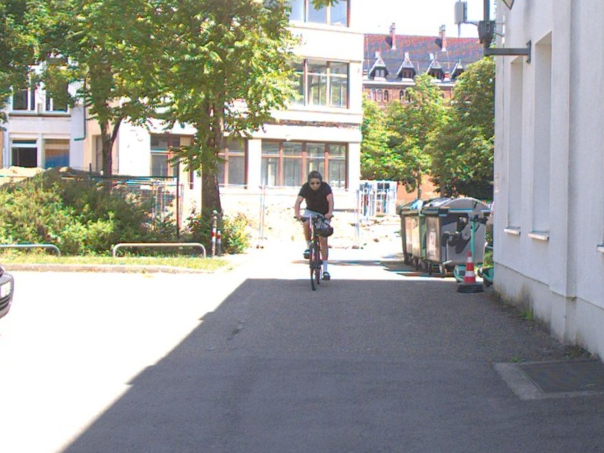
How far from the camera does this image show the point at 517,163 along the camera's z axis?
1554cm

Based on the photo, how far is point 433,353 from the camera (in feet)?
34.8

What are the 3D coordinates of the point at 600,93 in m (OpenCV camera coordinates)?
(2.75, -1.17, 10.00)

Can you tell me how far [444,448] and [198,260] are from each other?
16977 mm

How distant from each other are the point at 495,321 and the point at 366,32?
1904 inches

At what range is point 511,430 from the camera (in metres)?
7.19

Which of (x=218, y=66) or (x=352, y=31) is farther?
(x=352, y=31)

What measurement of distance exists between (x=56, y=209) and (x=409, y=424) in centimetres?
2109

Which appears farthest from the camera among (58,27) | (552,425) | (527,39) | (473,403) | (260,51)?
(58,27)

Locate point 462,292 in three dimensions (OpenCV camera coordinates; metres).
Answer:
(2.50, 0.99, 17.24)

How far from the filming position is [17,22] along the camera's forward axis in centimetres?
2899

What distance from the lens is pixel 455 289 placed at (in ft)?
58.4

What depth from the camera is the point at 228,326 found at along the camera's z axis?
13.1 m

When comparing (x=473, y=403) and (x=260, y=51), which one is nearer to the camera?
(x=473, y=403)

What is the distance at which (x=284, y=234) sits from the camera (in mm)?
45586

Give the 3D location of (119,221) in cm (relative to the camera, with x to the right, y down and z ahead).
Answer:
(-435, -11, 2755)

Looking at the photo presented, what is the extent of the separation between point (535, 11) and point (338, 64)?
1944 inches

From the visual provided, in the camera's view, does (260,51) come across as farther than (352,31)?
No

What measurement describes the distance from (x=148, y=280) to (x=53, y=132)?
42.7m

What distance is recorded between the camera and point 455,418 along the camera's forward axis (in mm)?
7618

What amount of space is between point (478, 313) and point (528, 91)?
110 inches

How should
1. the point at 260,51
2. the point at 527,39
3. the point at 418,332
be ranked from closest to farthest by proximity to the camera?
the point at 418,332
the point at 527,39
the point at 260,51

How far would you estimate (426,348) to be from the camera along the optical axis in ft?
36.4
